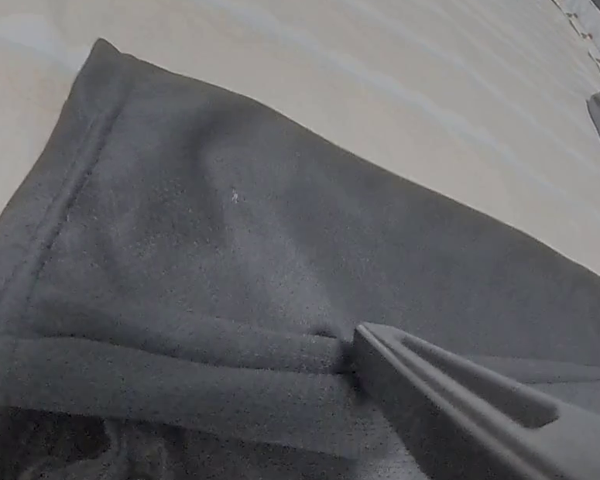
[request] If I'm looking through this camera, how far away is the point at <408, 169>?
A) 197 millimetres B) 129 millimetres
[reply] A)
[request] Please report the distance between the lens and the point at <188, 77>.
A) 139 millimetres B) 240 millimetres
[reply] A)
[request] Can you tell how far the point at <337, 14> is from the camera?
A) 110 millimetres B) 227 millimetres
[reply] B)
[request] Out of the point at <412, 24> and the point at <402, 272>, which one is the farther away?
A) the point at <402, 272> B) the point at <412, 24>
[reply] B)
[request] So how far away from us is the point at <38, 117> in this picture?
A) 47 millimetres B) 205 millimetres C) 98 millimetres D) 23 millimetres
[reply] C)
